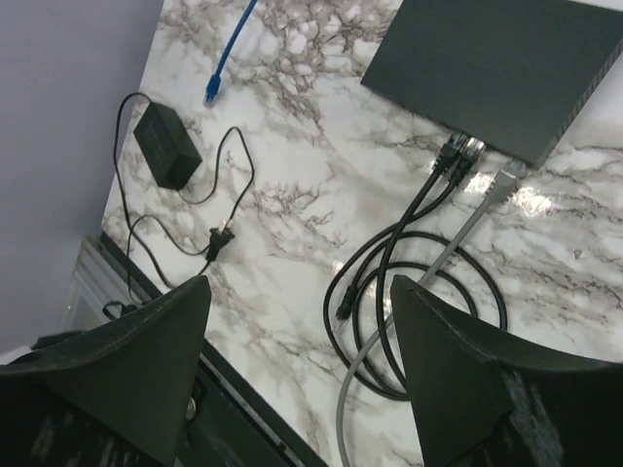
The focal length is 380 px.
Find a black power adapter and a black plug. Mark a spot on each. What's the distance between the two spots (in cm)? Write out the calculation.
Black power adapter: at (169, 151), depth ≈ 46.9 cm
Black plug: at (221, 235), depth ≈ 43.4 cm
Offset in the image plane ≈ 12.7 cm
Depth offset = 46.9 - 43.4 = 3.5 cm
Straight-line distance = √(offset in the image plane² + depth offset²) = √(12.7² + 3.5²) = 13.2 cm
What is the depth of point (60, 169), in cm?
59.0
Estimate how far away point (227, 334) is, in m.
0.45
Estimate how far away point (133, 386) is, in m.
0.09
